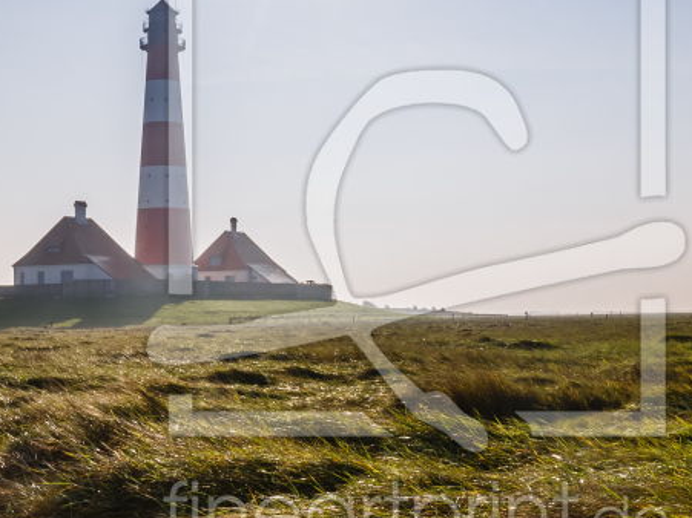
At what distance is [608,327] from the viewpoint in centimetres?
3947

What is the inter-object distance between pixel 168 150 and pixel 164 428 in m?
45.7

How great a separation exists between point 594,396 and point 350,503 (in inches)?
241

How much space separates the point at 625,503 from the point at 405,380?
7.50 metres

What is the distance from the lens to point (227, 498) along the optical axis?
27.5ft

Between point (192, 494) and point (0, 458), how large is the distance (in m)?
3.15

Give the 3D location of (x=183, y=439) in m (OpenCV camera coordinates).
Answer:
(-1.60, 1.80, 10.15)

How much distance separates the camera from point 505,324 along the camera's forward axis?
4324 centimetres

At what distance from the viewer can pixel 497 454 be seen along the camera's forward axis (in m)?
9.21

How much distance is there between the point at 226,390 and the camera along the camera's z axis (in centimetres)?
1496

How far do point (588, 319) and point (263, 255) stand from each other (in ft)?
80.9

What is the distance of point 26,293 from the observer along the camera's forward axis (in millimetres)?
59460

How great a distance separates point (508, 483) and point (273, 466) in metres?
2.24

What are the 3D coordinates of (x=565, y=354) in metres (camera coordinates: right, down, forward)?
(5.02, 2.20, 22.49)

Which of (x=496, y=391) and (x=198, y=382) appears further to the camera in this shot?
(x=198, y=382)

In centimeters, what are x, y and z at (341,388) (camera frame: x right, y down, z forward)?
(-4, 193, 1493)

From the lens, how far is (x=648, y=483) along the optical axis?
6.97 meters

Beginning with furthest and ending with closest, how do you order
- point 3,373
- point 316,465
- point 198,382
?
point 3,373 → point 198,382 → point 316,465

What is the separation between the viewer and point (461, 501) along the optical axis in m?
7.37

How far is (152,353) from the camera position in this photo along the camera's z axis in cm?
2346

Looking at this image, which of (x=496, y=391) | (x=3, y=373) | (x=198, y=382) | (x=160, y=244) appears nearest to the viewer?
(x=496, y=391)

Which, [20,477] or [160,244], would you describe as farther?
[160,244]

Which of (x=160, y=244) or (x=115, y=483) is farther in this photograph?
(x=160, y=244)
